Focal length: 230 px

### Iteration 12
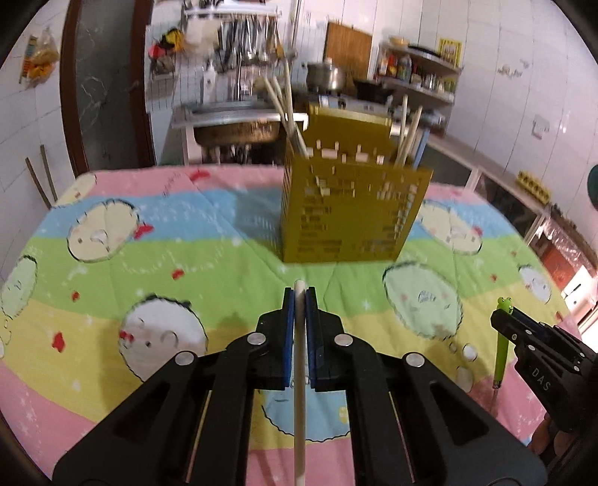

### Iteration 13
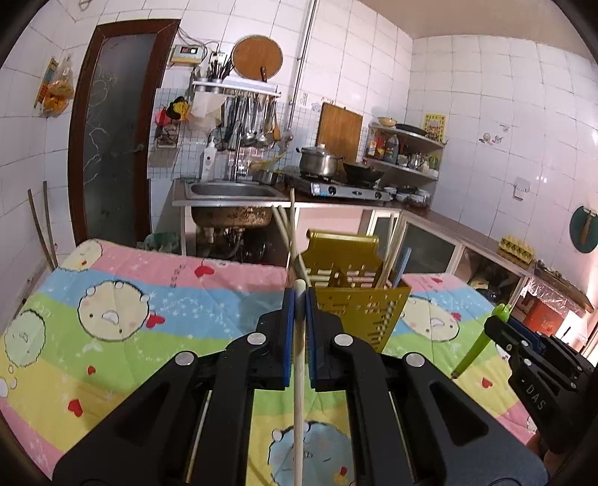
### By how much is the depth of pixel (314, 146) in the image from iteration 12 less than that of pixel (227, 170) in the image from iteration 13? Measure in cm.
116.6 centimeters.

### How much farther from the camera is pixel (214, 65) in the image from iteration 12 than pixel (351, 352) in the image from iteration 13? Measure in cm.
95.7 centimeters.

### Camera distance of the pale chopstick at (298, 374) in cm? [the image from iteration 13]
Around 10.2 centimeters.

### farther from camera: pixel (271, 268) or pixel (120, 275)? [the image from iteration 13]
Pixel (271, 268).

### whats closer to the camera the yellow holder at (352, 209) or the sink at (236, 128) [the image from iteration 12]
The yellow holder.

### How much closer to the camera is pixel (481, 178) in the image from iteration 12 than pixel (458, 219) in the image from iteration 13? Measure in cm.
65.0 centimeters.

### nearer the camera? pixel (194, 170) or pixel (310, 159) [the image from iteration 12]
Pixel (310, 159).

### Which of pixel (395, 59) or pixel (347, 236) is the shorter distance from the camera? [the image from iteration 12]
Pixel (347, 236).

